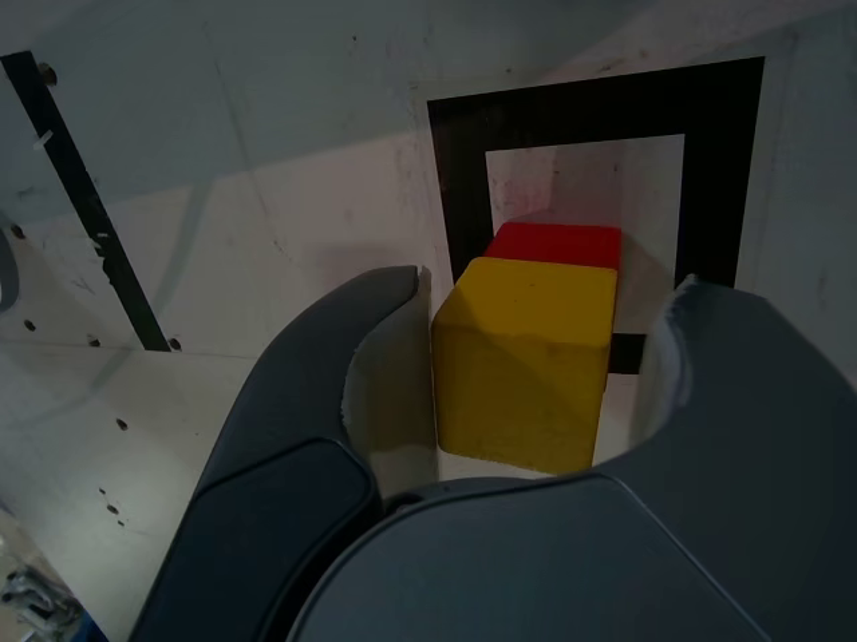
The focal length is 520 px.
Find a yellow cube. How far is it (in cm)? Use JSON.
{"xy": [529, 363], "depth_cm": 11.3}
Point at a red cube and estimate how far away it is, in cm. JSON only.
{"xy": [556, 244], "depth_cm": 16.4}
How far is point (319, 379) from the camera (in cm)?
8.4
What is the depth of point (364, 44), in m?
0.17
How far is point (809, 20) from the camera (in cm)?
13.3
